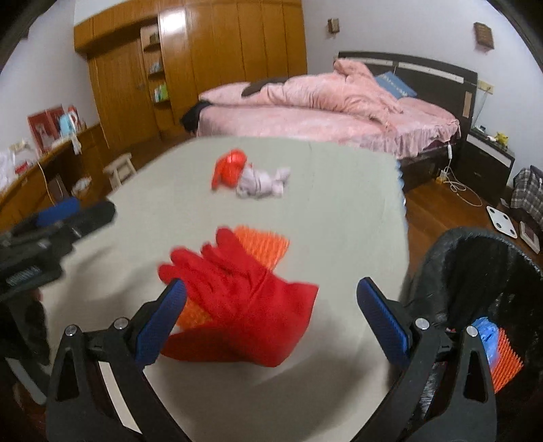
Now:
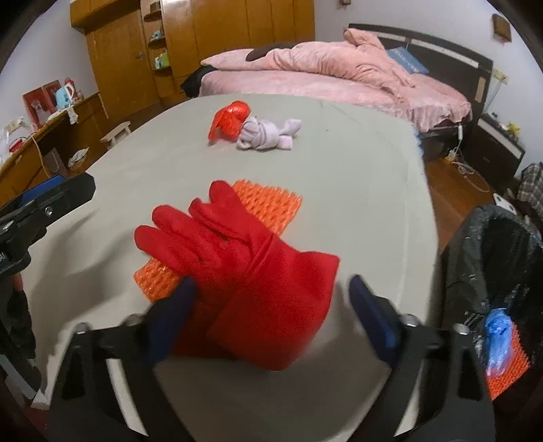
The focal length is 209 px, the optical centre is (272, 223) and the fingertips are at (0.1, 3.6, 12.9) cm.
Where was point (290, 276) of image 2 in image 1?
[280, 300]
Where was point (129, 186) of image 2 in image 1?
[143, 225]
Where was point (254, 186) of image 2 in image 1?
[251, 230]
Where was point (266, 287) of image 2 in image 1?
[262, 308]
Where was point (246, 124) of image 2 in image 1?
[243, 173]
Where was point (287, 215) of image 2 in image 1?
[278, 254]
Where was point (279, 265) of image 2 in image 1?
[271, 292]
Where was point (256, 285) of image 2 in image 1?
[255, 307]
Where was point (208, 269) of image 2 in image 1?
[218, 296]
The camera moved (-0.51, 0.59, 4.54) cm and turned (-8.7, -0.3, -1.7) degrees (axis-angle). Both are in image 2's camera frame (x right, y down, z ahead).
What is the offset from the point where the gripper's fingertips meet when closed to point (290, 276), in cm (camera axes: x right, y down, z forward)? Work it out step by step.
Same point in image 1: (280, 300)
Lens distortion: small
Corrected for the turn = (280, 300) rotated by (8.7, 0.3, 1.7) degrees = (279, 266)
Disparity in x = 279 − 290 = -11 px
Pixels from centre = 279 − 272 = 7 px
Depth = (focal length × move right − pixels from centre × move ahead) ÷ disparity = (209 × (-0.51) − 7 × 4.54) ÷ (-11) = (-106.59 − 31.78) ÷ (-11) = -138.37 ÷ (-11) = 12.6 cm
Right of the camera = (x − centre x) × depth ÷ focal length = (290 − 272) × 12.6 ÷ 209 = 1.1 cm
Down from the camera = (y − centre y) × depth ÷ focal length = (276 − 223) × 12.6 ÷ 209 = 3.2 cm
From the fingertips = (right, down, depth) − fingertips = (1.1, 3.2, 12.6) − (0.1, 3.6, 12.9) = (1.0, -0.4, -0.3) cm
Would closing now pinch that exact spot? yes
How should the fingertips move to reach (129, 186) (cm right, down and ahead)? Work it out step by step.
Same point in image 1: (143, 225)
Lens distortion: too large to triangulate
Depth by eye ≈ 22.5 cm
Right of the camera ≈ -18.8 cm
Down from the camera ≈ -4.9 cm
From the fingertips = (right, down, depth) − fingertips = (-18.8, -4.9, 22.5) − (0.1, 3.6, 12.9) = (-18.9, -8.5, 9.6) cm
Would closing now pinch that exact spot? no
